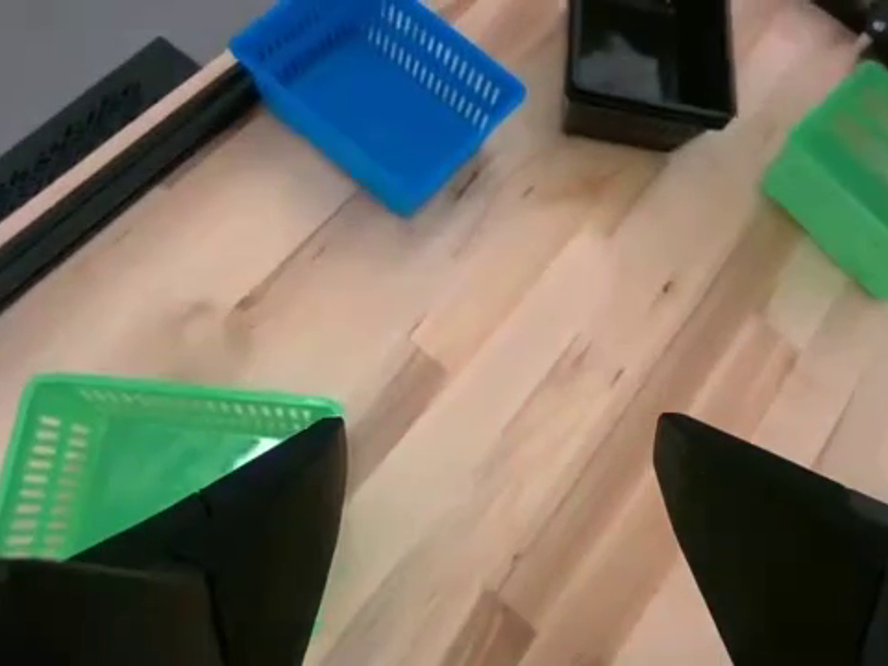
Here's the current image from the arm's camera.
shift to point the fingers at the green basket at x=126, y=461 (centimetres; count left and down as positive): +19.1, +12.4
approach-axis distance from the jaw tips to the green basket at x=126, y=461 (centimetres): 19.5
